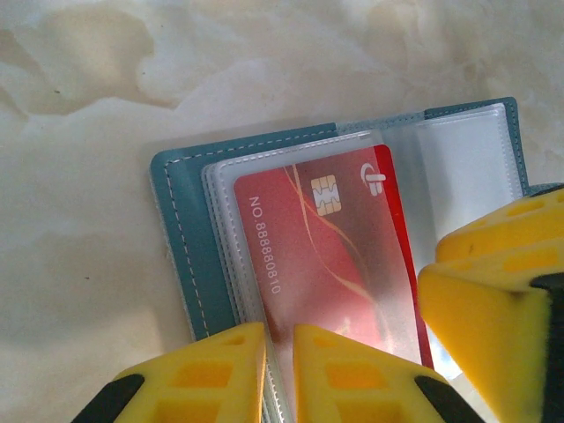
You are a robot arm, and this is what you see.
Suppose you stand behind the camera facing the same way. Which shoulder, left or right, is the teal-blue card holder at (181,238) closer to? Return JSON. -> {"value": "left"}
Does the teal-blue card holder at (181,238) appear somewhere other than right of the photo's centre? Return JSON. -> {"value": "yes"}
